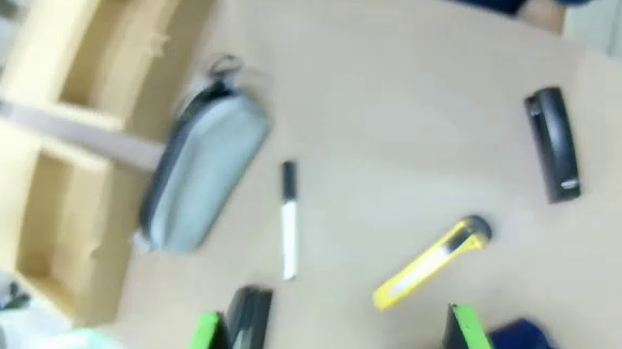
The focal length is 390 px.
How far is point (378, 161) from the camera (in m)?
0.426
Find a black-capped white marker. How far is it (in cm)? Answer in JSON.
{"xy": [287, 219], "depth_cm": 45.0}
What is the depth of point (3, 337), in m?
0.571
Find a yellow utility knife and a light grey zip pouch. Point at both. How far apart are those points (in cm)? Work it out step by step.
Yellow utility knife: at (431, 261), depth ≈ 40.2 cm
Light grey zip pouch: at (202, 179), depth ≈ 43.2 cm
Difference across the image ≈ 26.7 cm
Depth difference = 43.2 - 40.2 = 3.0 cm
Distance = sqrt(difference across the image^2 + depth difference^2) = sqrt(26.7^2 + 3.0^2) = 26.9 cm
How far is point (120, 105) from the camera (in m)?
0.546
